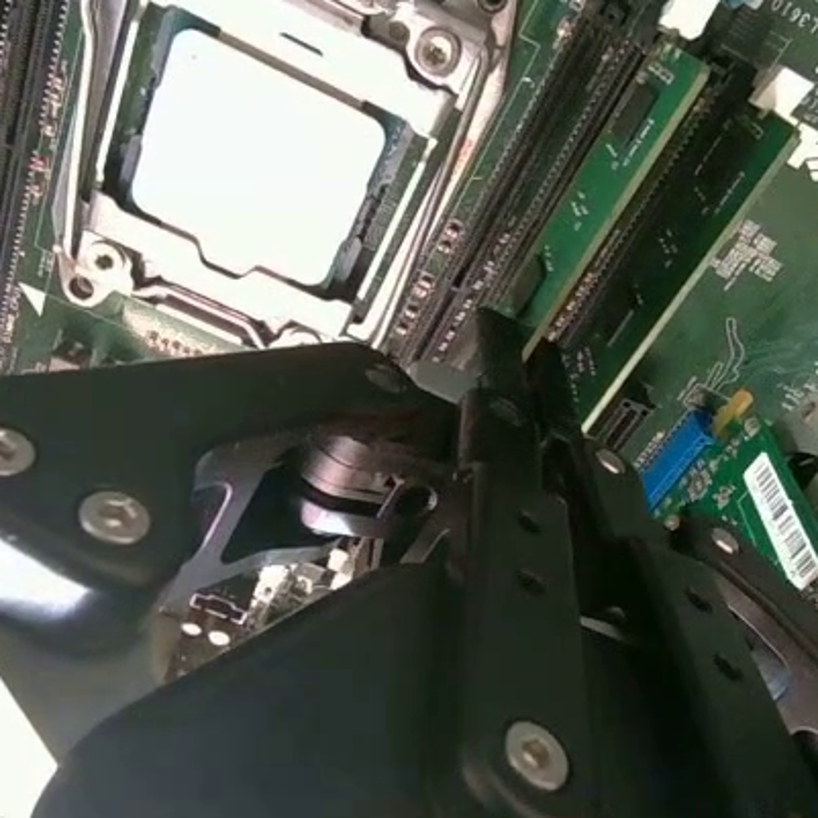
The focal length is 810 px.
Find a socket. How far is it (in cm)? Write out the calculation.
Position in the image: (258, 145)
Endpoints: (82, 93), (464, 178)
Span in pixels = sqrt((464 - 82)^2 + (178 - 93)^2) = 391 px
Actual span: about 7.7 cm
Depth = focal length * actual span / span in pixels = 810 * 7.7 / 391 = 16.0 cm
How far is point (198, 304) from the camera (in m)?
0.179
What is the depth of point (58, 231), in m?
0.174
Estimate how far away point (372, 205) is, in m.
0.164
